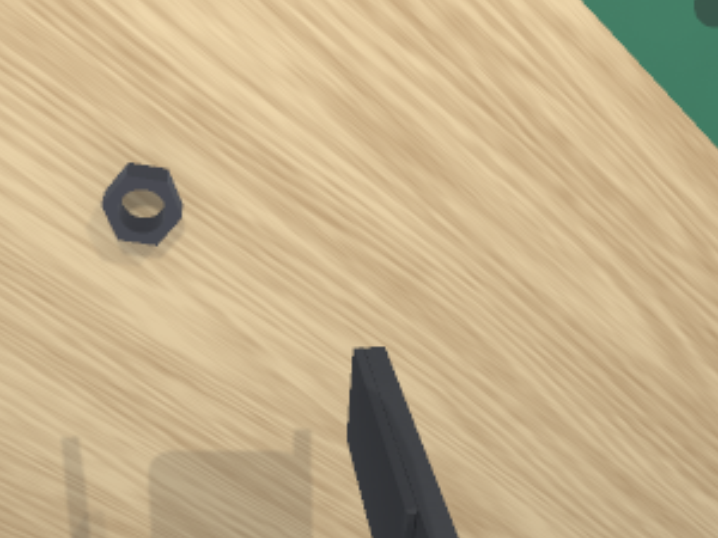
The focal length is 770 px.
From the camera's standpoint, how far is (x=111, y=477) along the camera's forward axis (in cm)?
25.7

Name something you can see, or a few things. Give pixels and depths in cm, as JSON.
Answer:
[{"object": "nut", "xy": [132, 223], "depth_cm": 20.8}]

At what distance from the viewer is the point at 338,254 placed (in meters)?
0.232

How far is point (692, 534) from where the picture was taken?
0.320m

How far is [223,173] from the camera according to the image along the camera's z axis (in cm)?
21.3
